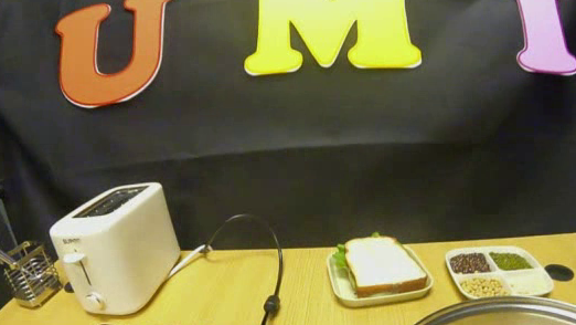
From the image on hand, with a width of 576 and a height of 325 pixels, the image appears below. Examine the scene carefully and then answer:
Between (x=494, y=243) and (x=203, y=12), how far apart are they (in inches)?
29.31

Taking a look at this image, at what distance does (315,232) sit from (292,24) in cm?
46.4

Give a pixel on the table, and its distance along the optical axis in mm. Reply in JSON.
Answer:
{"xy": [302, 294], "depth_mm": 472}

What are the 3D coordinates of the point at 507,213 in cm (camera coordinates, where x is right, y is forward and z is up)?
(47.7, 65.7, -11.2)

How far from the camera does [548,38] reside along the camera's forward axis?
562 mm

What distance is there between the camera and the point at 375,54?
624mm

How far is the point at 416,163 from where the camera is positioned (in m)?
0.65

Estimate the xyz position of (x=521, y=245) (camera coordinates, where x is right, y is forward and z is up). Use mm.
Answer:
(419, 517, -158)

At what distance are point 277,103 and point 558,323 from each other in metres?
0.59

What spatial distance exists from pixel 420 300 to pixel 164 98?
0.60 m

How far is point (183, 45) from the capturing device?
25.26 inches

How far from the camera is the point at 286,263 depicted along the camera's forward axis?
0.58 metres

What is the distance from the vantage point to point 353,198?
67.3cm

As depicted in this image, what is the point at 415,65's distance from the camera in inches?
24.43

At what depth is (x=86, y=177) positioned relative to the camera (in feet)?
2.27

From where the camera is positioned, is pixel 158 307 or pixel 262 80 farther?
pixel 262 80

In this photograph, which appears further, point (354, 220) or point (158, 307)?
point (354, 220)

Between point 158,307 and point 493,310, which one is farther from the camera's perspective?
point 158,307
